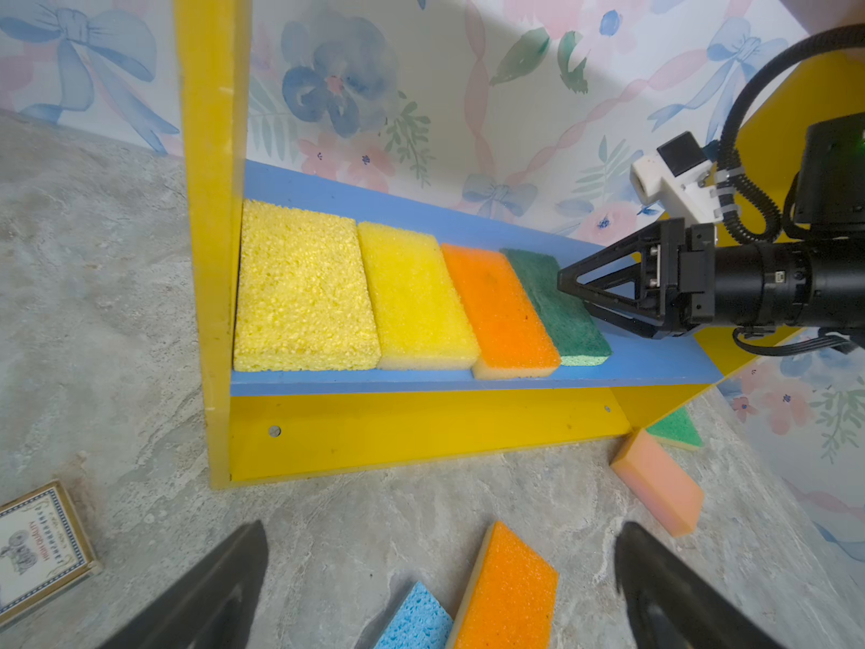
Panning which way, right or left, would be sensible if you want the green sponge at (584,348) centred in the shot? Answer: Right.
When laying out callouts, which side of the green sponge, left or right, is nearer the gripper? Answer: Left.
